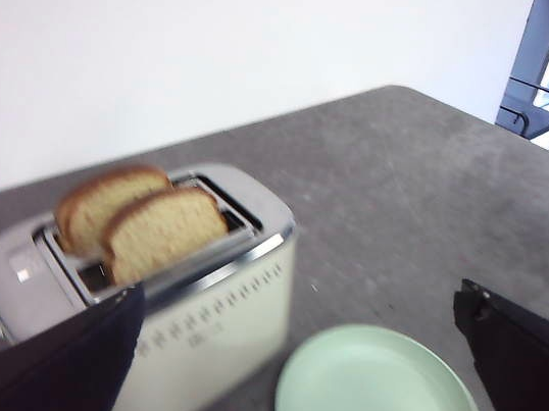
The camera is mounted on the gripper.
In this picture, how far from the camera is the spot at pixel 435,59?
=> The camera is 131.1 cm from the spot at pixel 435,59.
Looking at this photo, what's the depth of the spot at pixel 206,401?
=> Maybe 46.2 cm.
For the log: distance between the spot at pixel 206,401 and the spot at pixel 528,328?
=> Roughly 41.8 cm in a straight line.
